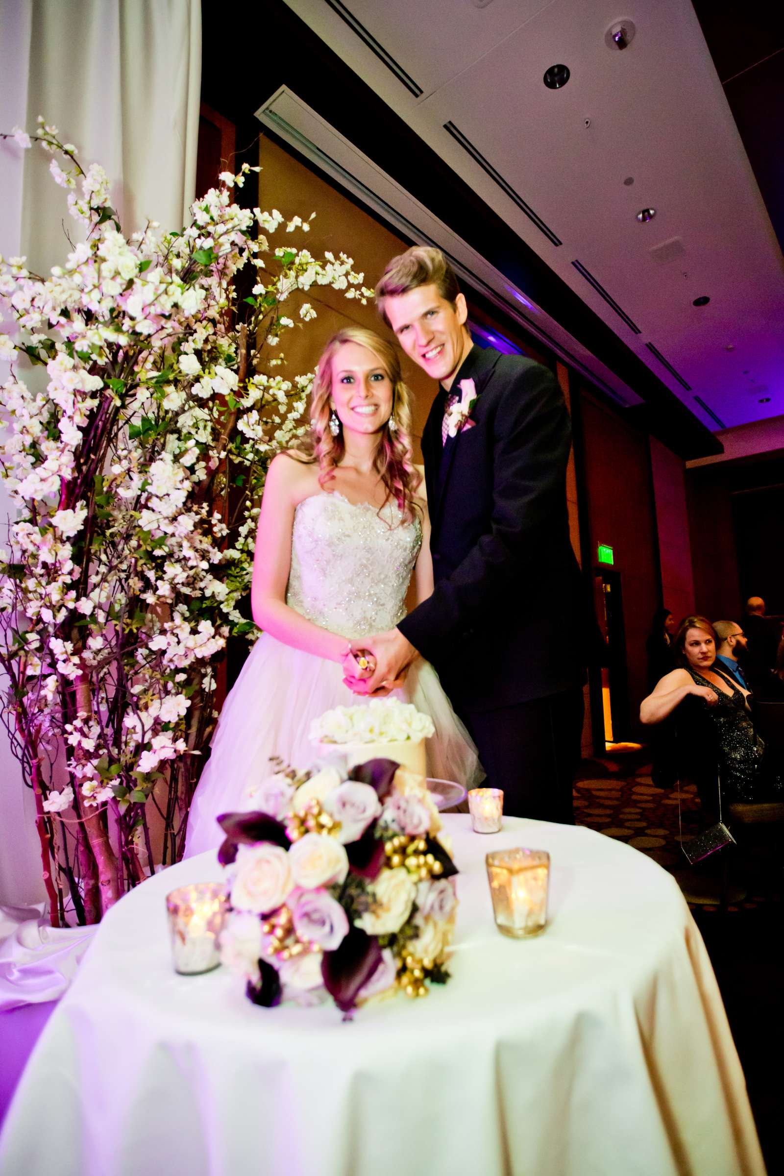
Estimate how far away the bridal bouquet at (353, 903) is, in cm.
68.2
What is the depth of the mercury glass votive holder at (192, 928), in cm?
74.5
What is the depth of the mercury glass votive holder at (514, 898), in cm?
79.3
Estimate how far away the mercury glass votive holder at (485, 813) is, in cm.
121.9
